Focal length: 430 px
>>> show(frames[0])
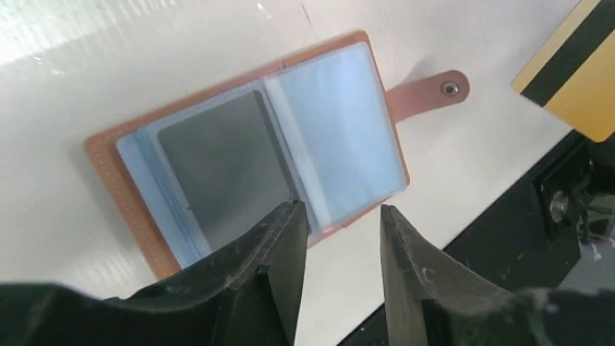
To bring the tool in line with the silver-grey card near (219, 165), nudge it left.
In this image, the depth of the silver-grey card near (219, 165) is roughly 21 cm.
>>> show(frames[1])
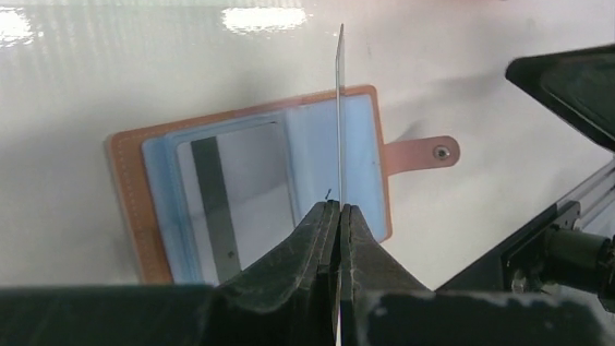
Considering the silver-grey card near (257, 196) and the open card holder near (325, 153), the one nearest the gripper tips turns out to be the silver-grey card.
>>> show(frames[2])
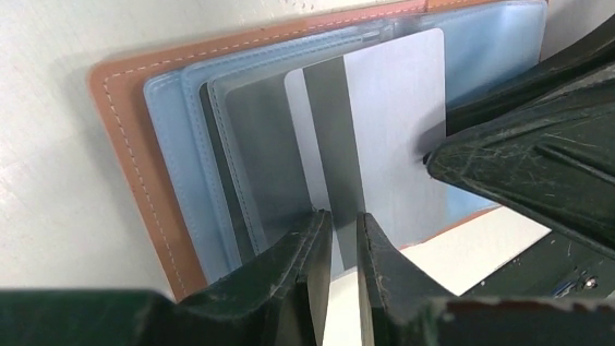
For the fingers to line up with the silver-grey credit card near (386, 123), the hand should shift 2 cm right.
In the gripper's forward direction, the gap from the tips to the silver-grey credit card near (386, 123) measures 2 cm.
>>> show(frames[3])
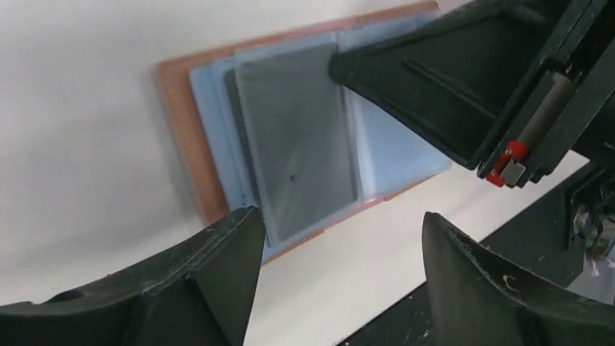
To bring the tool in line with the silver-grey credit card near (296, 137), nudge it left.
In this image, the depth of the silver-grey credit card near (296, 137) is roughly 21 cm.
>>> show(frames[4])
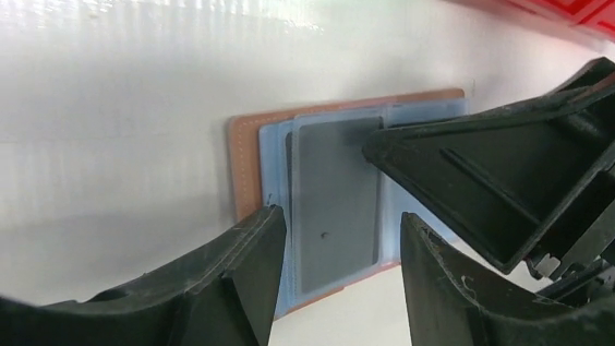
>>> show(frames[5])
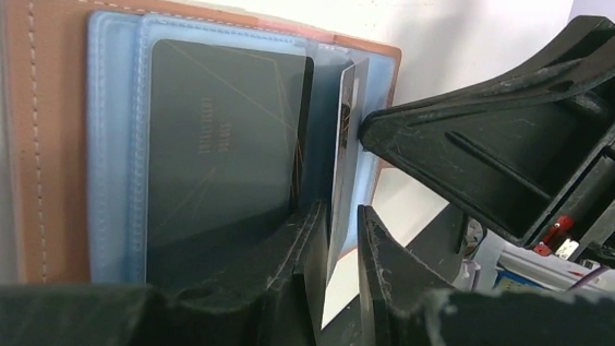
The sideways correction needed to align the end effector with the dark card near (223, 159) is 3 cm left.
